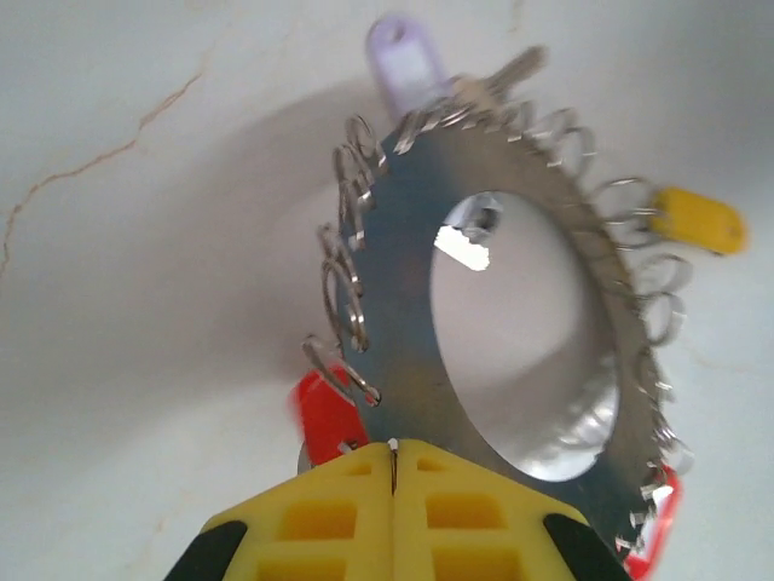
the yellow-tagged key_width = 19 mm.
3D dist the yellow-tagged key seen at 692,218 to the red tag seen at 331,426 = 162 mm.
